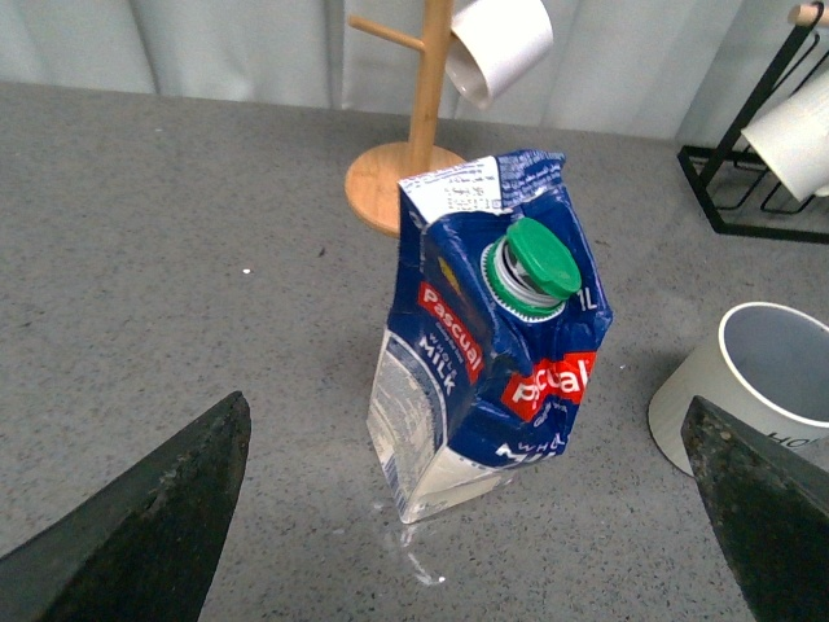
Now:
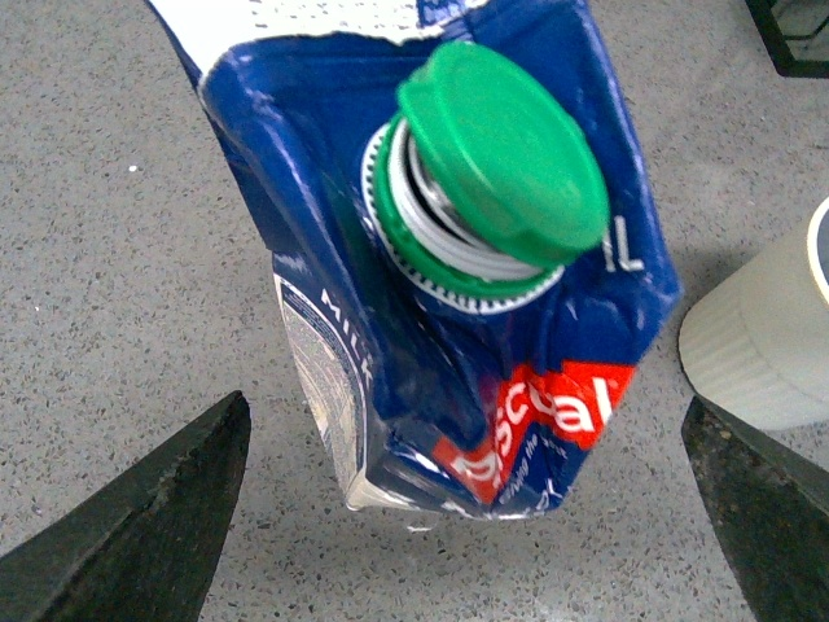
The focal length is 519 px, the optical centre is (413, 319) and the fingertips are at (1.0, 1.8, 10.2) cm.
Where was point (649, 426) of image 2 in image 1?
[627, 476]
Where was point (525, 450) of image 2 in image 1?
[545, 407]
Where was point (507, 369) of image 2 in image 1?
[538, 357]
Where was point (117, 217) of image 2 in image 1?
[234, 303]
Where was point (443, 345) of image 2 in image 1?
[514, 335]
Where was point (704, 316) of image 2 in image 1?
[663, 395]
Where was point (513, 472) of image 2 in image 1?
[540, 411]
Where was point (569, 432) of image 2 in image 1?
[567, 392]
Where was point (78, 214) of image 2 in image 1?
[206, 300]
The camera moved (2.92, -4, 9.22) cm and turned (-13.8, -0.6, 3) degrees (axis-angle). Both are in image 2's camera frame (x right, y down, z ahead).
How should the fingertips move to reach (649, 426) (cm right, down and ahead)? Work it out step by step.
Match in image 1: (627, 476)
Lens distortion: small
Without the rotation = (627, 476) rotated by (13.8, 0.6, -3) degrees = (629, 336)
Disparity in y = 336 − 426 = -90 px
Pixels from centre = 336 − 319 = 17 px
Depth = (focal length × move down − pixels from centre × move ahead) ÷ disparity = (519 × (-4) − 17 × 9.22) ÷ (-90) = (-2076 − 156.74) ÷ (-90) = -2232.74 ÷ (-90) = 24.8 cm
Right of the camera = (x − centre x) × depth ÷ focal length = (649 − 413) × 24.8 ÷ 519 = 11.3 cm
Down from the camera = (y − centre y) × depth ÷ focal length = (426 − 319) × 24.8 ÷ 519 = 5.1 cm
From the fingertips = (right, down, depth) − fingertips = (11.3, 5.1, 24.8) − (1.0, 1.8, 10.2) = (10.3, 3.3, 14.6) cm
Between the fingers? no
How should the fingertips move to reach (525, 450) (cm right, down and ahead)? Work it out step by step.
Match in image 1: (545, 407)
Lens distortion: small
Without the rotation = (545, 407) rotated by (13.8, 0.6, -3) degrees = (551, 274)
Disparity in y = 274 − 450 = -176 px
Pixels from centre = 274 − 319 = -45 px
Depth = (focal length × move down − pixels from centre × move ahead) ÷ disparity = (519 × (-4) − (-45) × 9.22) ÷ (-176) = (-2076 − (-414.9)) ÷ (-176) = -1661.1 ÷ (-176) = 9.4 cm
Right of the camera = (x − centre x) × depth ÷ focal length = (525 − 413) × 9.4 ÷ 519 = 2.0 cm
Down from the camera = (y − centre y) × depth ÷ focal length = (450 − 319) × 9.4 ÷ 519 = 2.4 cm
From the fingertips = (right, down, depth) − fingertips = (2.0, 2.4, 9.4) − (1.0, 1.8, 10.2) = (1.0, 0.6, -0.8) cm
Between the fingers? yes
